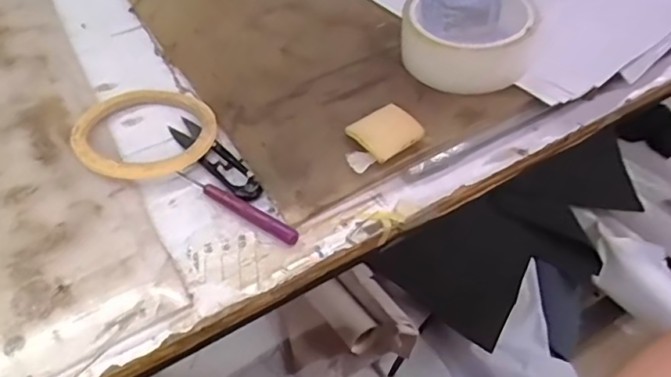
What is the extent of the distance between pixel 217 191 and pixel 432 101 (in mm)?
161

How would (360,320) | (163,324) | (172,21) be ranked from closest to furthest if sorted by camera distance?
(163,324), (172,21), (360,320)

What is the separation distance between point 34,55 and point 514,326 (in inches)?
28.65

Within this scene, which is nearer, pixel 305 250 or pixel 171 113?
pixel 305 250

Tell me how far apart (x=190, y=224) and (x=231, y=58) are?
0.511 feet

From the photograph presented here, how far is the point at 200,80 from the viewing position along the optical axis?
0.44 m

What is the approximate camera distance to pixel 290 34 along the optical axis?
0.45 metres

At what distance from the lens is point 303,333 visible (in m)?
0.82

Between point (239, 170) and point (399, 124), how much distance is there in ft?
0.36

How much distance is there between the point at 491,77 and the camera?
15.47 inches

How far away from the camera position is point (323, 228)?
0.34 metres

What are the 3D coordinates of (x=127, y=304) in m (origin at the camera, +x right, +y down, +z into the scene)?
(-0.112, 0.063, 0.308)

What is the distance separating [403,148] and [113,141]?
0.668 ft

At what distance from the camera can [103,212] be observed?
351 millimetres

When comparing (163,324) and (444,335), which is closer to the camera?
(163,324)

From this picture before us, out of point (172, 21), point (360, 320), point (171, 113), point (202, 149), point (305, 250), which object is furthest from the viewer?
point (360, 320)

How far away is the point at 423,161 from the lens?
1.210ft

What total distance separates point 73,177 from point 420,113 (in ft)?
0.76

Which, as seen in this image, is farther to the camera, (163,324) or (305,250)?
(305,250)

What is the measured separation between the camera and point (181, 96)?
0.43 meters

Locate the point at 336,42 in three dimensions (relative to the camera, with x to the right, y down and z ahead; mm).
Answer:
(1, -116, 451)

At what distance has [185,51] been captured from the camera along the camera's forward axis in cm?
46.3

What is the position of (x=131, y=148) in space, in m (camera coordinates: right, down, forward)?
(-0.144, -0.028, 0.401)
